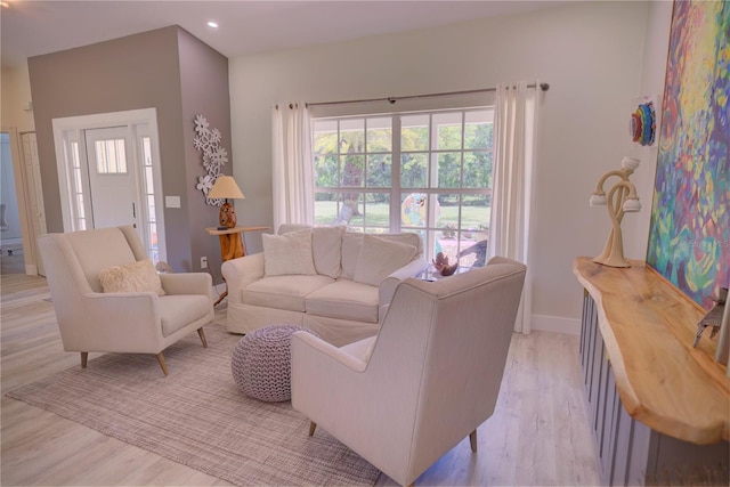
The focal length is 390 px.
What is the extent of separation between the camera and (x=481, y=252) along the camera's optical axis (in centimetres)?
358

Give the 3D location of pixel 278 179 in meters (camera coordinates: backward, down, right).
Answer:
(-4.19, -0.69, -0.93)

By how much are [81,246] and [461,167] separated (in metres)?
3.08

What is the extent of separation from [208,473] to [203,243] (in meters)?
2.85

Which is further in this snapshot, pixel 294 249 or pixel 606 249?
pixel 294 249

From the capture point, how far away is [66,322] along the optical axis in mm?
2602

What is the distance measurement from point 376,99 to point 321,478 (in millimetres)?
3175

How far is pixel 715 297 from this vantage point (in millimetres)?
1189

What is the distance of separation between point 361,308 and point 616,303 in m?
1.69

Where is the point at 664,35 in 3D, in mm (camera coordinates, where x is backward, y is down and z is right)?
(-2365, -1270, 1832)

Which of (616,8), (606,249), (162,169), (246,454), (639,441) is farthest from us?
(162,169)

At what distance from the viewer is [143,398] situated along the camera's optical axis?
2307 mm

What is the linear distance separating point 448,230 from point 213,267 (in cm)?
261

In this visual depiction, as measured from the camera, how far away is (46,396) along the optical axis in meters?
2.34

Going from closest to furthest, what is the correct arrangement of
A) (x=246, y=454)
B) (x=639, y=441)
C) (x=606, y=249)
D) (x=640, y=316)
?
(x=639, y=441), (x=640, y=316), (x=246, y=454), (x=606, y=249)

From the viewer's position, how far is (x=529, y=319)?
334cm

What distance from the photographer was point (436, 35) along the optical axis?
3475mm

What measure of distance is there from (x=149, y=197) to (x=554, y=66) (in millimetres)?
4272

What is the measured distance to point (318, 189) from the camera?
4.21 metres

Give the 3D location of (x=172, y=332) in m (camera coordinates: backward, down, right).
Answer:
(-2.65, 0.61, -1.32)

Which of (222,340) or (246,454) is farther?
(222,340)

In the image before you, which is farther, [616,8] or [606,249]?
[616,8]

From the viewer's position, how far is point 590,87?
10.0 ft
